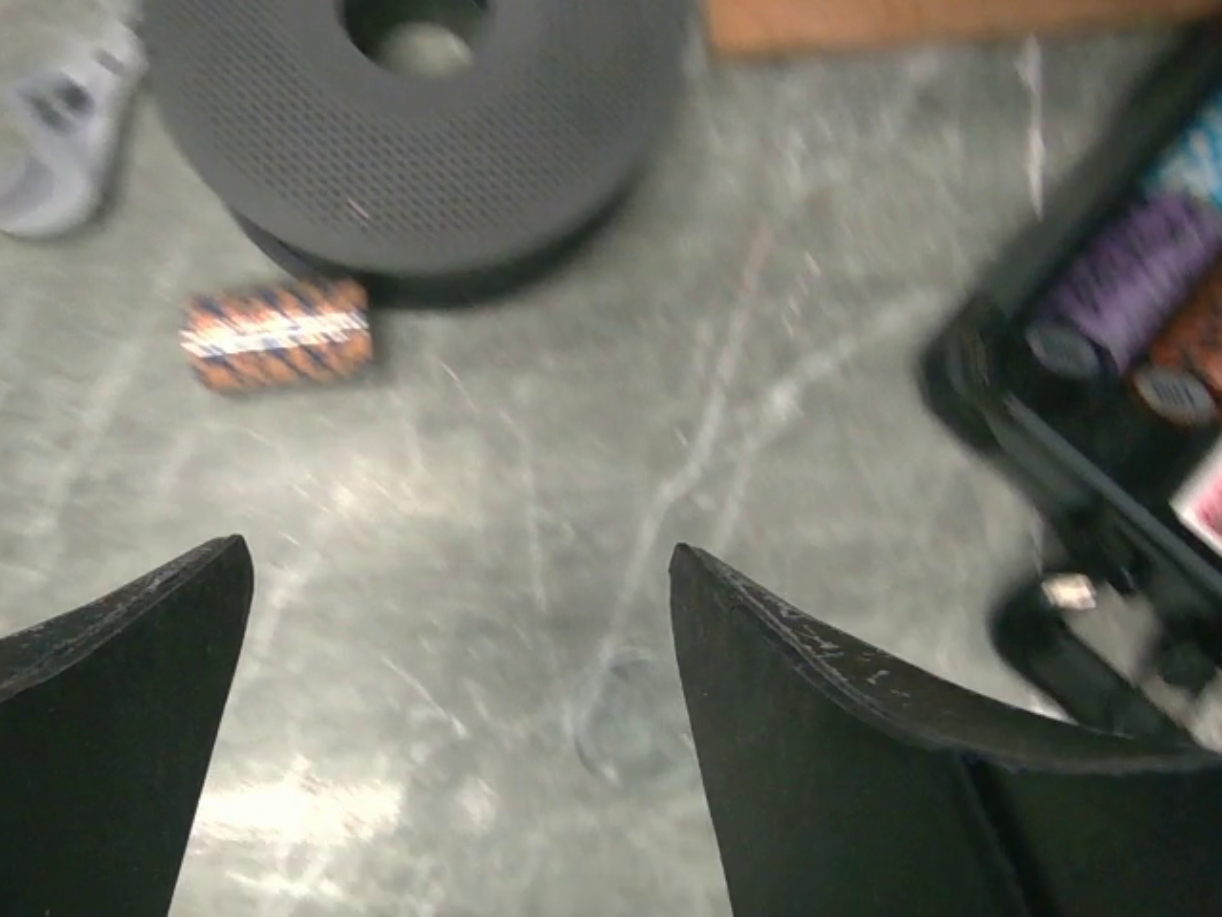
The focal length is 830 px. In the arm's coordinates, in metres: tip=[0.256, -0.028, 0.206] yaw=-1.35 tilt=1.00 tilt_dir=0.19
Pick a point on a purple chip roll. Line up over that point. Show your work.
Purple chip roll: pixel (1119, 291)
Where the gripper would land: (454, 557)
Gap right in the picture ~ 0.251 m
Gap up in the picture ~ 0.101 m
Picture right, in the arm's axes = (cos(yaw), sin(yaw)) = (cos(-1.35), sin(-1.35)) = (0.219, -0.976)
Picture up, in the arm's axes = (-sin(yaw), cos(yaw)) = (0.976, 0.219)
Move = gap right * picture right + gap up * picture up = 0.251 * (0.219, -0.976) + 0.101 * (0.976, 0.219) = (0.154, -0.223) m
New position = tip + move = (0.256, -0.028) + (0.154, -0.223) = (0.410, -0.251) m
Distance to move = sqrt(0.154**2 + (-0.223)**2) = 0.271 m
Lined up to begin with (within 0.02 m)? 0.271 >= 0.02, so no
